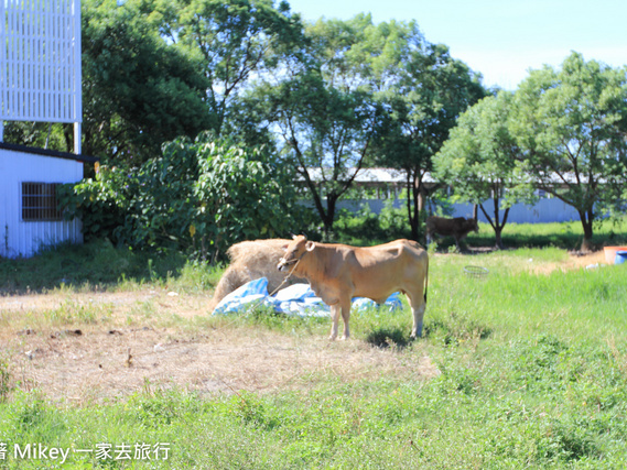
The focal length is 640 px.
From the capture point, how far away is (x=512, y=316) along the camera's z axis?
854 centimetres

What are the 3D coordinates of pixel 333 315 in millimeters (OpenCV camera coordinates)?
(244, 992, 7870)

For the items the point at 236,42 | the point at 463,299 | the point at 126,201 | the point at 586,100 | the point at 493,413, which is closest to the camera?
the point at 493,413

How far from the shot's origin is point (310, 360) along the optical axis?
6875 millimetres

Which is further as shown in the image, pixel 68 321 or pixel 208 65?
pixel 208 65

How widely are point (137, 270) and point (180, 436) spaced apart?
9068mm

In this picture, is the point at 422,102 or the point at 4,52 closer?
the point at 4,52

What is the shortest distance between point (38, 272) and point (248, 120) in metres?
11.4

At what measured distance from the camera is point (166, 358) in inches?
275

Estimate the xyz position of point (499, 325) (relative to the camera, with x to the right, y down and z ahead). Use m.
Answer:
(2.37, 1.15, 8.12)

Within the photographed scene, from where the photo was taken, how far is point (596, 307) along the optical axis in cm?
940

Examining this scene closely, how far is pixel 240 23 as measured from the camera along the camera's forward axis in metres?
22.2

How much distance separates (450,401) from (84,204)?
12258 millimetres

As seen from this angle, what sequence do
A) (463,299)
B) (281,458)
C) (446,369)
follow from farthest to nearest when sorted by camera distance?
(463,299) > (446,369) > (281,458)

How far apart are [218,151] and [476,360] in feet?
28.5

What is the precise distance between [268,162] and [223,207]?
1.60m

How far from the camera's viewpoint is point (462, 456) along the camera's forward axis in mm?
4359

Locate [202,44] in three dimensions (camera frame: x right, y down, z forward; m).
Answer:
(-3.94, -6.75, 22.63)

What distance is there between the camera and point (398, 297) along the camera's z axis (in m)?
9.84

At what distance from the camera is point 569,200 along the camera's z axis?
19217mm

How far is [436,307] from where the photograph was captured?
9008 millimetres

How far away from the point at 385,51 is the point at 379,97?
1.85m

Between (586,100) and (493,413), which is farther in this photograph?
(586,100)
